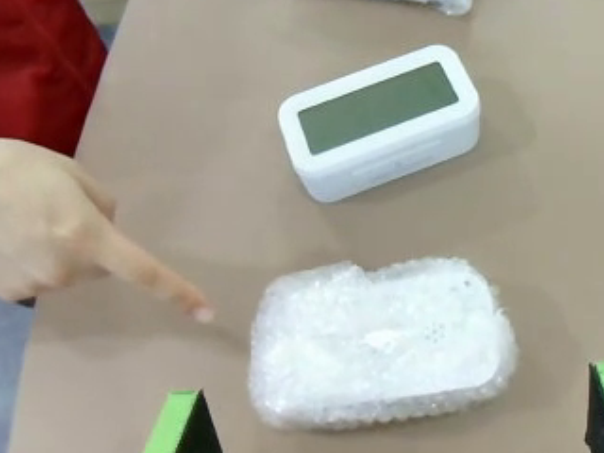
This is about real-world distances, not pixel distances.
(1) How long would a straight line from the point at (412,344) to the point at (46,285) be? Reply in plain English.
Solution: Roughly 20.5 cm.
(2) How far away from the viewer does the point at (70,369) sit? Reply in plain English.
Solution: About 49.0 cm from the camera.
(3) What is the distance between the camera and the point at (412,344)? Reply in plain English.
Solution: Maybe 37.9 cm.
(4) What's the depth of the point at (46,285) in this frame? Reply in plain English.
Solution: Roughly 35.6 cm from the viewpoint.
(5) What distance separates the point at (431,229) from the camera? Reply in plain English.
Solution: The camera is 47.0 cm from the point at (431,229).
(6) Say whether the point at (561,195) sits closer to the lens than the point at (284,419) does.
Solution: no
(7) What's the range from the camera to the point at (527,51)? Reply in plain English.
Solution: That's 51.1 cm.
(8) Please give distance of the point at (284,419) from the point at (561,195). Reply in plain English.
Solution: Estimated: 24.6 cm.
